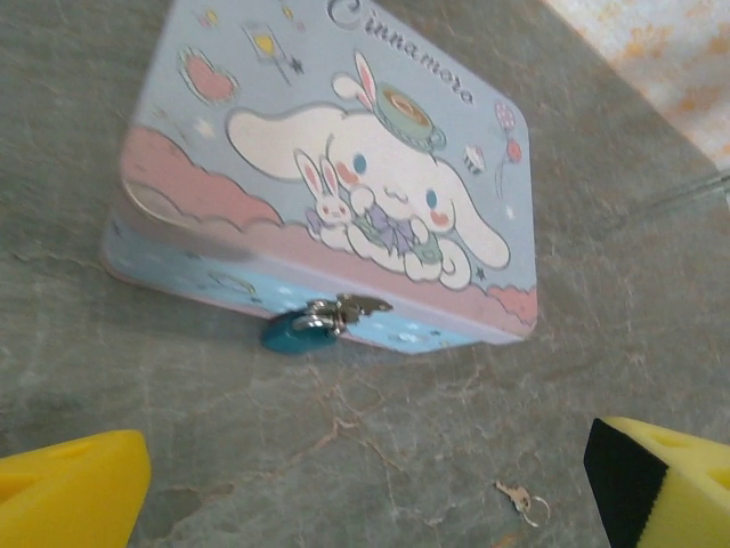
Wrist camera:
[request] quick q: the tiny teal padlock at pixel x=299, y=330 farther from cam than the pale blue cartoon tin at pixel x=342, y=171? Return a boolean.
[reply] true
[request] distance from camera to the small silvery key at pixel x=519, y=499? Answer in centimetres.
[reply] 26.7
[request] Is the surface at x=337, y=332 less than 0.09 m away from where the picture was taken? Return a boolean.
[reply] false
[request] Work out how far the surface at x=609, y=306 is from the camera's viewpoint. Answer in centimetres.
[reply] 39.1
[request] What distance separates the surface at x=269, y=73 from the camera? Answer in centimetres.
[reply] 14.9
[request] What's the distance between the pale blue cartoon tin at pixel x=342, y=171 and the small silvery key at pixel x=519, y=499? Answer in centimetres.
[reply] 22.8
